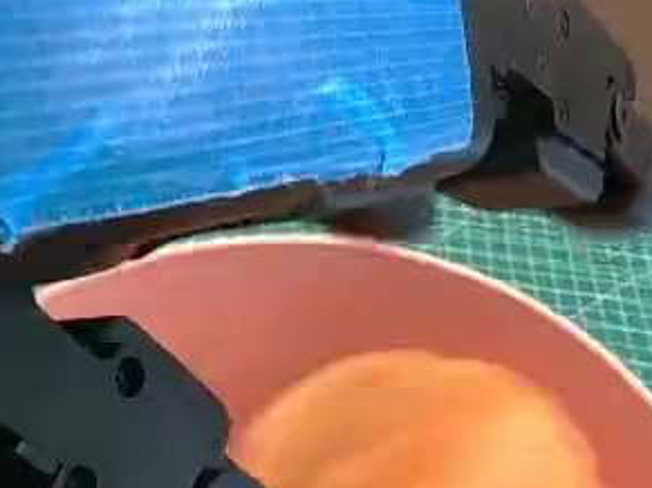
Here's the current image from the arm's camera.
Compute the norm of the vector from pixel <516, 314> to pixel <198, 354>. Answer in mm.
Approximately 88 mm

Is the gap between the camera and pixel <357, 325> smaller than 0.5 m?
Yes

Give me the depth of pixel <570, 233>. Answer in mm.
Approximately 413 mm

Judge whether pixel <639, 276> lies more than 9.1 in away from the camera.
Yes

